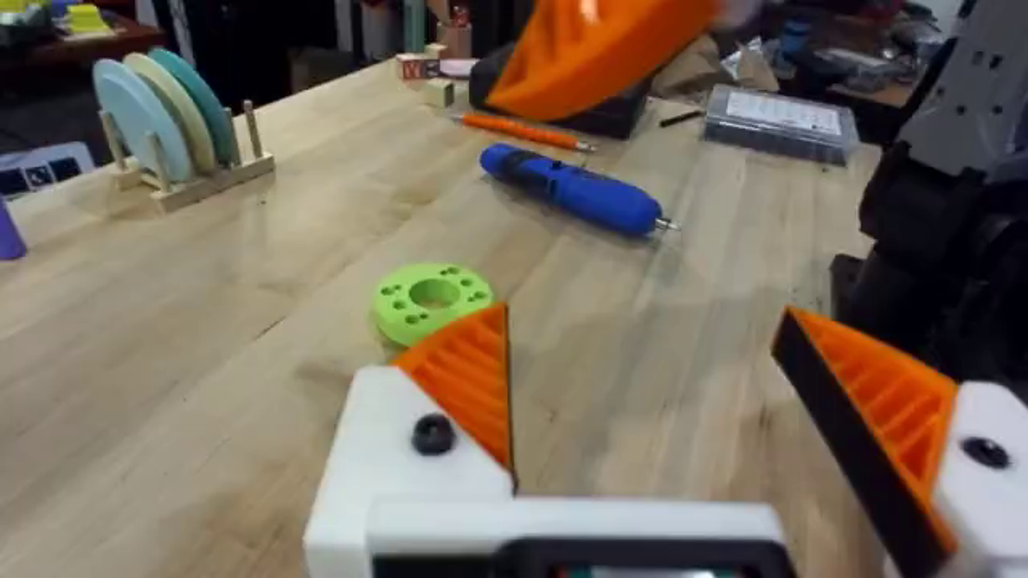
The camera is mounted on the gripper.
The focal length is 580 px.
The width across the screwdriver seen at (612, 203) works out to 4.3cm.
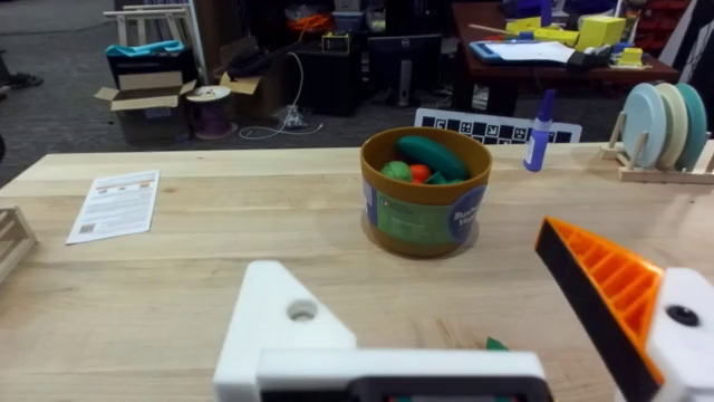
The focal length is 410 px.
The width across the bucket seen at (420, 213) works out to 12.3cm.
